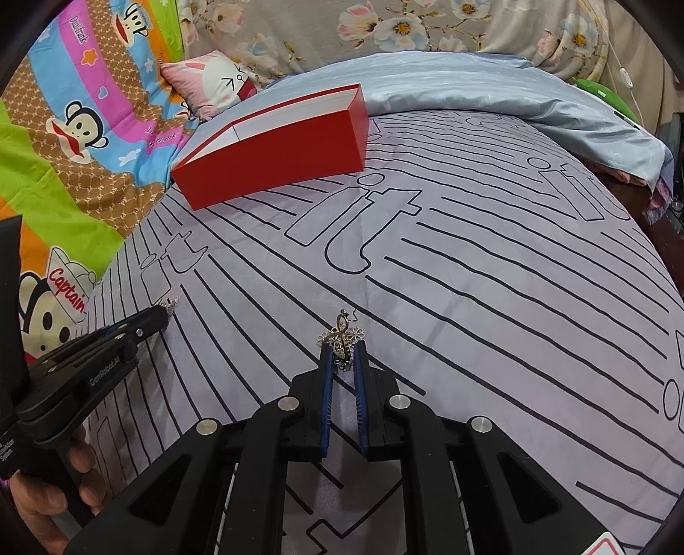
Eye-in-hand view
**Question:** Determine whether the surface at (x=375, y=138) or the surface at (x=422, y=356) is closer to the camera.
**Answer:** The surface at (x=422, y=356)

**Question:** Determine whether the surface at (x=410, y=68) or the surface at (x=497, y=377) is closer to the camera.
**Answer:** The surface at (x=497, y=377)

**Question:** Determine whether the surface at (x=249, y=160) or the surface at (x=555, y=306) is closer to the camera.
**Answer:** The surface at (x=555, y=306)

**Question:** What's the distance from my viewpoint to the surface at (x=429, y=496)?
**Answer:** 40 mm

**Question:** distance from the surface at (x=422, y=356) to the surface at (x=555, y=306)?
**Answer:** 81 mm

